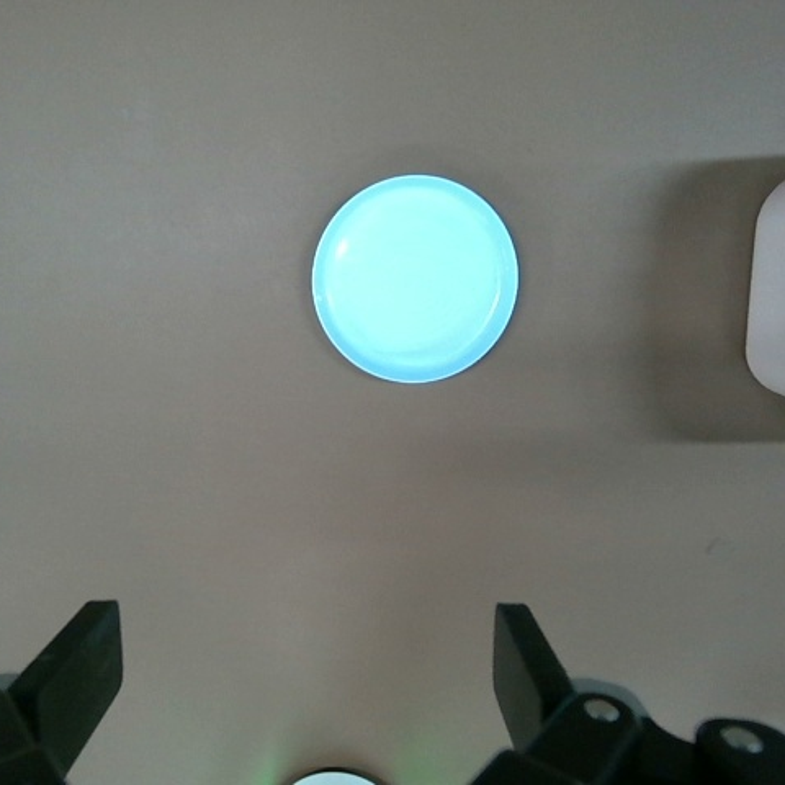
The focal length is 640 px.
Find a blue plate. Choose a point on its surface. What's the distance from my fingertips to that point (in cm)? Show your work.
Where the fingertips would meet: pixel (307, 639), depth: about 16.4 cm
Blue plate: pixel (416, 270), depth: about 58.2 cm
Forward = object depth - fingertip depth = 58.2 - 16.4 = 41.8 cm
Right of the fingertips: about 7.4 cm
Down from the fingertips: about -18.0 cm
Distance = sqrt(forward^2 + right^2 + down^2) = sqrt(41.8^2 + 7.4^2 + (-18.0)^2) = 46.1 cm
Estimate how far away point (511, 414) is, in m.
0.610
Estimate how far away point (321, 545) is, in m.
0.646
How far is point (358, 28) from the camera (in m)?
0.550
